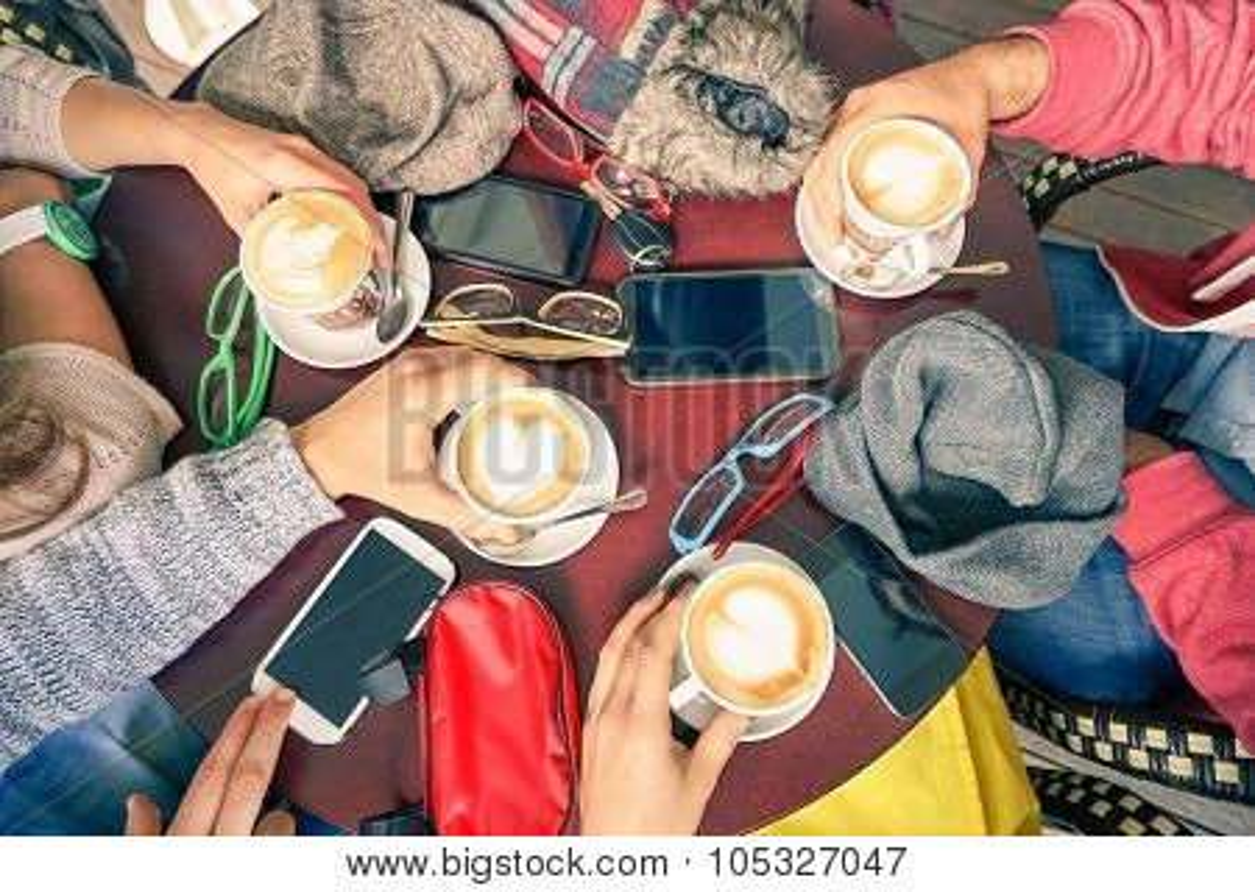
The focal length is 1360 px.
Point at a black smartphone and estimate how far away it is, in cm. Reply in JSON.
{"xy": [729, 327], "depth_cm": 95.8}
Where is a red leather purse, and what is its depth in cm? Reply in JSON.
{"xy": [486, 717], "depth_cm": 90.4}
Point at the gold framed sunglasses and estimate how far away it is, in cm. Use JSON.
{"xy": [531, 330], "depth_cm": 94.9}
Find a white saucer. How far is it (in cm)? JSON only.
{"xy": [732, 558], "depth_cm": 92.2}
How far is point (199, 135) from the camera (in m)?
0.981
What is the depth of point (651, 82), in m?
0.921
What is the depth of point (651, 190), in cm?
97.5
